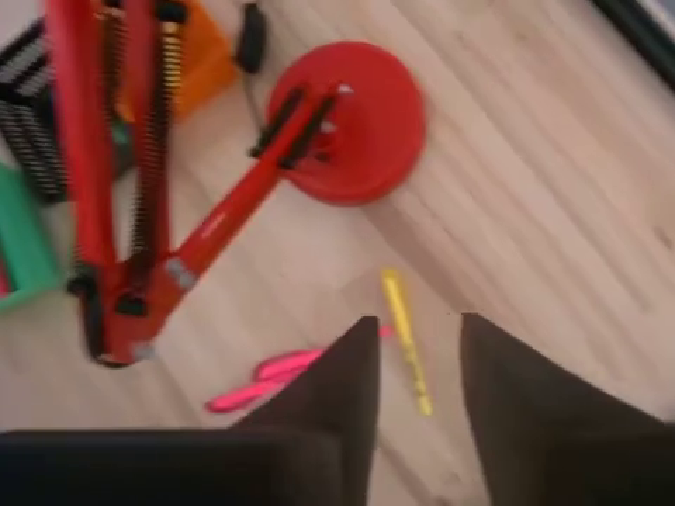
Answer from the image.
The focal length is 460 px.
Euclidean distance to the yellow marker @ (390, 276) from fingertips:
12.0 in
lateral correction for the orange bin @ (208, 69):
left
fingertip plane to the orange bin @ (208, 69):
13.3 in
wrist frame vert delta from the gripper's centerline to the orange bin @ (208, 69):
up: 2.7 in
